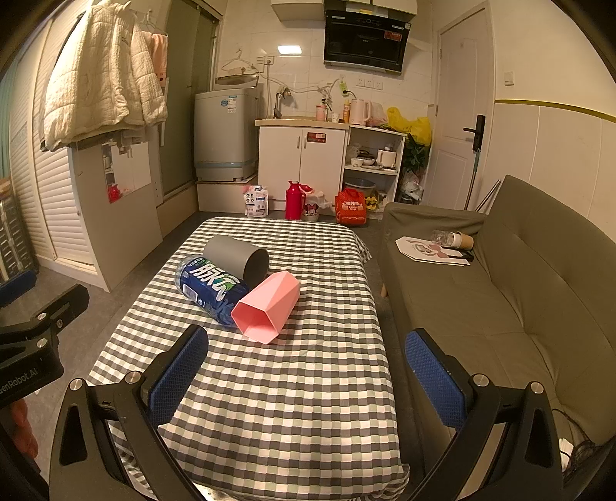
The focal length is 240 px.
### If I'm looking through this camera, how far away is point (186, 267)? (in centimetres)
31 centimetres

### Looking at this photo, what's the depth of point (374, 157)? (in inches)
78 inches

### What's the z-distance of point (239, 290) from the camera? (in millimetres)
299 millimetres

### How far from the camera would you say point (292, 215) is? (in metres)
1.72 metres

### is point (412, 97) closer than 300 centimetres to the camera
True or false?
true

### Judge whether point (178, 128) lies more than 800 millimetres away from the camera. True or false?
true

